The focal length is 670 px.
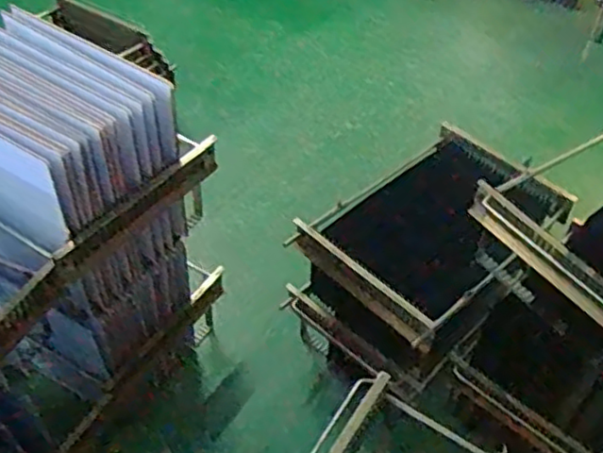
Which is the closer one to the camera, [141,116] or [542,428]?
[141,116]

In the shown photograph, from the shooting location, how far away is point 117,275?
54.44 inches

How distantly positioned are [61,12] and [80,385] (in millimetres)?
1344

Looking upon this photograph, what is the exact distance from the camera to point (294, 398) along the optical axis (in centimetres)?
176.4

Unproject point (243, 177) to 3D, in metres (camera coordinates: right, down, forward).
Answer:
(-0.192, -0.164, 2.269)

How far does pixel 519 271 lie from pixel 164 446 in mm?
953

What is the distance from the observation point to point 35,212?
140.7 centimetres

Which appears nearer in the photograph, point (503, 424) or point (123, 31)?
point (503, 424)

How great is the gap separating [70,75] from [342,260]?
2.283 feet

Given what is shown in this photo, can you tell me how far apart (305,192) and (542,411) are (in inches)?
39.50

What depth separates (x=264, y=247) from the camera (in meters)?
2.056

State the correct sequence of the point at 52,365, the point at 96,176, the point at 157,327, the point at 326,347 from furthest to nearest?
the point at 326,347, the point at 157,327, the point at 52,365, the point at 96,176

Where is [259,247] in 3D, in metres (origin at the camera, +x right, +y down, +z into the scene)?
(-0.128, 0.064, 2.062)

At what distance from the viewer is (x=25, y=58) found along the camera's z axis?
1.280 metres

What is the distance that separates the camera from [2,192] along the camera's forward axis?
138.0 centimetres

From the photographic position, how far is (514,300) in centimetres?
149.9

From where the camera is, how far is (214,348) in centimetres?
184.7

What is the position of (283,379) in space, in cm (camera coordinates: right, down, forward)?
(-4.6, 40.5, 179.7)

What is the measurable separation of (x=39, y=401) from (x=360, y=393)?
28.18 inches

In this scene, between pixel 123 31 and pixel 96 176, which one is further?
pixel 123 31

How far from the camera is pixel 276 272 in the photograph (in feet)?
6.531

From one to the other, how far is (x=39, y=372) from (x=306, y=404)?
0.664 meters

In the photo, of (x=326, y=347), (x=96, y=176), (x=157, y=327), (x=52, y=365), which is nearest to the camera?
(x=96, y=176)
